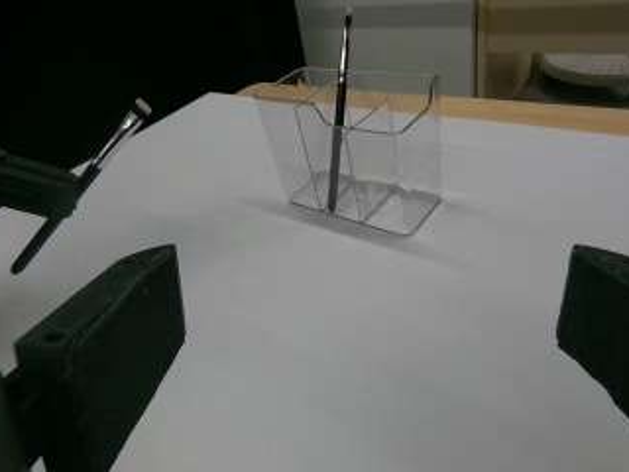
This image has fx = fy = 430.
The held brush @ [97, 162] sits 259 millimeters from the camera.
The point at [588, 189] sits 316 millimeters from the camera.
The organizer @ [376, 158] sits 286 millimeters from the camera.
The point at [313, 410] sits 227 millimeters from the camera.
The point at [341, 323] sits 270 millimeters from the camera.
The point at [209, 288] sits 322 millimeters from the camera.
